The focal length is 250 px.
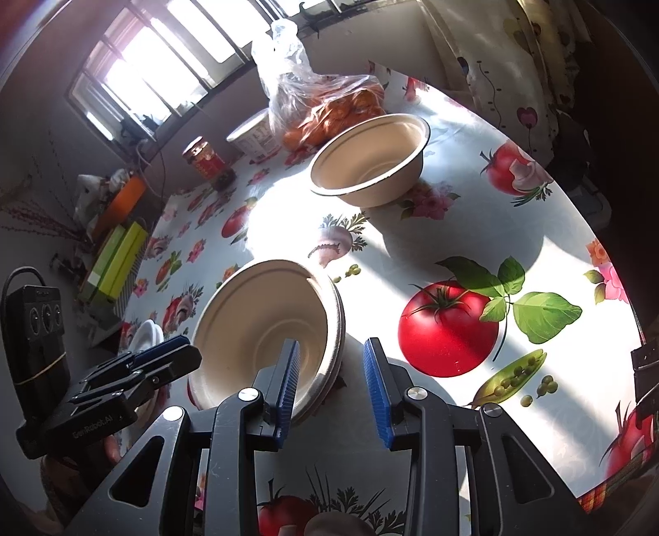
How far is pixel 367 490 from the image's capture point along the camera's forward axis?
11.7cm

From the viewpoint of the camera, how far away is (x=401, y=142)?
23.5 cm

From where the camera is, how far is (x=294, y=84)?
1.105 ft

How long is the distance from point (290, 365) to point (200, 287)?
298 millimetres

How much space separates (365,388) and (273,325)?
0.301ft

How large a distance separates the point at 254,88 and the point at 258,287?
2.145ft

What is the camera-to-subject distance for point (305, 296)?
18.7 centimetres

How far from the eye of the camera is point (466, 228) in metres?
0.179

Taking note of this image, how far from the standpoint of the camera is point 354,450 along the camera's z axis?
0.137m

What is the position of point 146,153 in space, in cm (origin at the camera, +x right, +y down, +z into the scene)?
(-64.5, -44.5, 63.8)

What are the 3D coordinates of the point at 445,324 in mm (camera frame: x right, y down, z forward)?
(77, 29, 153)

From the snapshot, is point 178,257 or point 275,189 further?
point 178,257

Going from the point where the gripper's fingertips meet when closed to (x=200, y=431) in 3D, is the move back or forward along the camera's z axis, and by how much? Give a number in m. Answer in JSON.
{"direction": "back", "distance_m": 0.067}

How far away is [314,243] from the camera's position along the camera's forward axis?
0.259 m

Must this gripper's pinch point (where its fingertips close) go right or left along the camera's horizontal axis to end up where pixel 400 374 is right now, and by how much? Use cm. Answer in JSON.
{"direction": "right", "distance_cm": 2.7}

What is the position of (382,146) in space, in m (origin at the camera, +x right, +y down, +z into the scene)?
(0.060, -0.151, 0.253)

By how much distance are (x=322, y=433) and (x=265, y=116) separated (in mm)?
531

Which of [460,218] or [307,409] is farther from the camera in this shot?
[460,218]

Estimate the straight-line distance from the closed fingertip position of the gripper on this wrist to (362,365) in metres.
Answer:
0.050

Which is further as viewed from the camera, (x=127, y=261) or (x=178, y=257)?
(x=127, y=261)

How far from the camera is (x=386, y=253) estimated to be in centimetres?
20.7

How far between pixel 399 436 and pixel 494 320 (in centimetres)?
11.2

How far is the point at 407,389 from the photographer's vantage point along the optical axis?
0.267 feet

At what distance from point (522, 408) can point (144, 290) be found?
2.274ft

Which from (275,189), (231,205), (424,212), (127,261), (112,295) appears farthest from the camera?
(127,261)

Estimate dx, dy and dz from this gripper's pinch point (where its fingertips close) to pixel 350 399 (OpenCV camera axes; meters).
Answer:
(0.013, 0.044, 0.029)

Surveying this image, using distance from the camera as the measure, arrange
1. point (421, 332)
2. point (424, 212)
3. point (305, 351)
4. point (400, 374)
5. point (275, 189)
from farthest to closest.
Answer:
point (275, 189) → point (424, 212) → point (305, 351) → point (421, 332) → point (400, 374)
